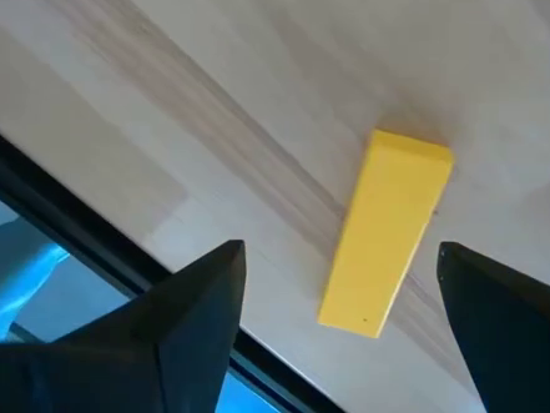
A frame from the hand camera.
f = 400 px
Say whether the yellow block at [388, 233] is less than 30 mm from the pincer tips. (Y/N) N
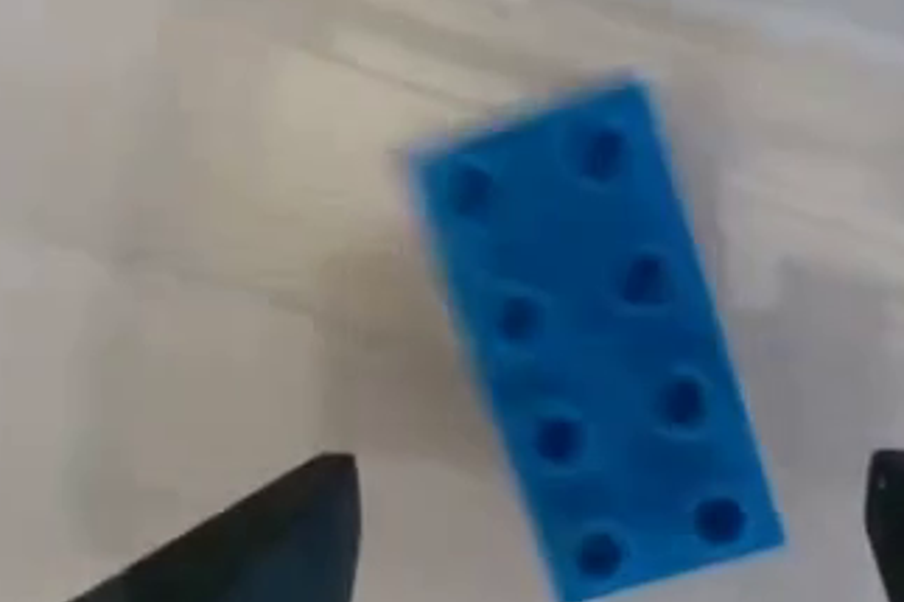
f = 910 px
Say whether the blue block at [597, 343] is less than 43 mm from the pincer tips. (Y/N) Y
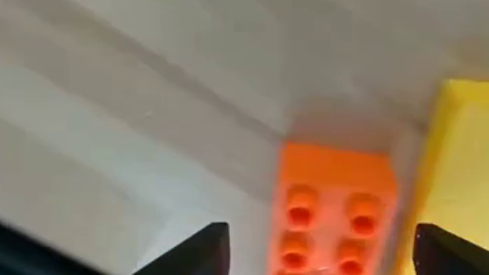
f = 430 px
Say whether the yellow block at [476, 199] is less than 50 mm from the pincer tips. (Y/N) Y
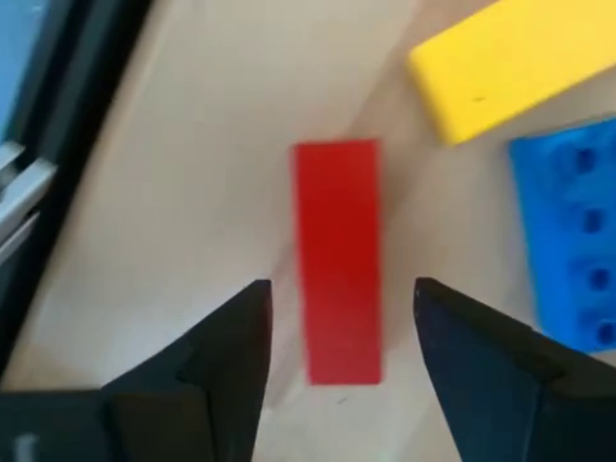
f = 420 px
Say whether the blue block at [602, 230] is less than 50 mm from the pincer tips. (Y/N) N
